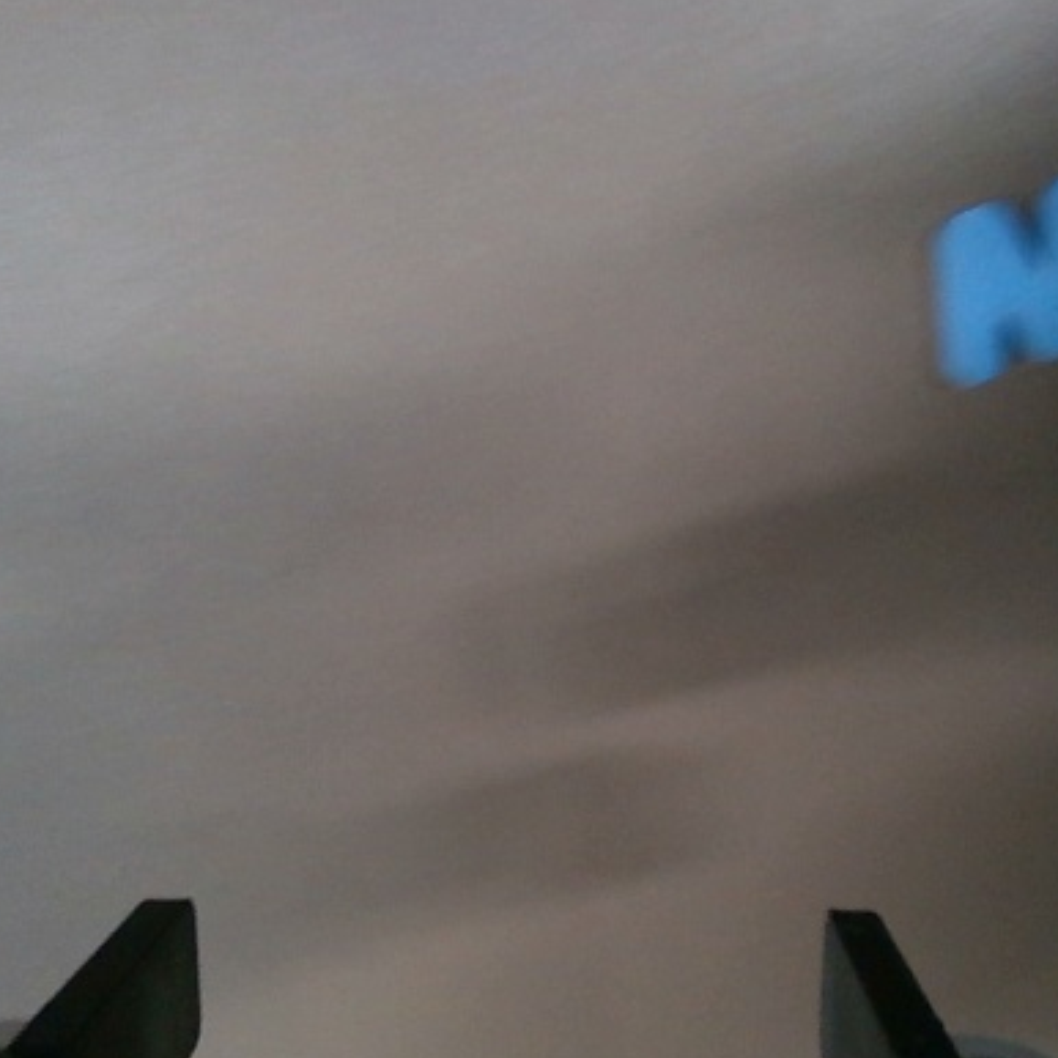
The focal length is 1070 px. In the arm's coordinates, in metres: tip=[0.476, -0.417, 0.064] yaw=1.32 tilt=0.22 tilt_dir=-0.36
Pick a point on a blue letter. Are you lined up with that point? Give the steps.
Blue letter: pixel (1023, 289)
Spot straight below the gripper: (538, 749)
Offset right in the picture ≈ 0.092 m
Offset up in the picture ≈ 0.096 m
Picture right, in the arm's axes = (cos(yaw), sin(yaw)) = (cos(1.32), sin(1.32)) = (0.248, 0.969)
Picture up, in the arm's axes = (-sin(yaw), cos(yaw)) = (-0.969, 0.248)
Move = offset right × picture right + offset up × picture up = 0.092 × (0.248, 0.969) + 0.096 × (-0.969, 0.248) = (-0.070, 0.113) m
Target = tip + move = (0.476, -0.417) + (-0.070, 0.113) = (0.406, -0.304) m
Length of the move = √((-0.070)² + 0.113²) = 0.133 m
Lined up (within 0.02 m)? 0.133 ≥ 0.02, so no
